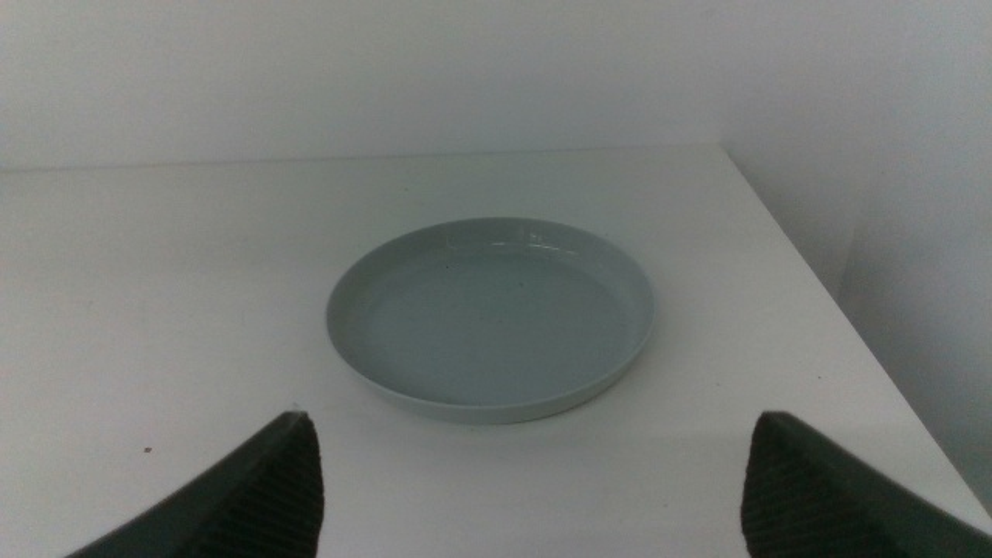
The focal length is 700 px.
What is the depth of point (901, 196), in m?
0.594
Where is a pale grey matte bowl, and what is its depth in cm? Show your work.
Position in the image: (490, 312)
Edge pixels: (327, 320), (651, 320)
Apparent size = 651 - 327 = 324 px
Actual size ≈ 17.8 cm
Depth = focal length × actual size / apparent size = 700 × 17.8 / 324 = 38.5 cm
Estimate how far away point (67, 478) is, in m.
0.318
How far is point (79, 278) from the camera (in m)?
0.456
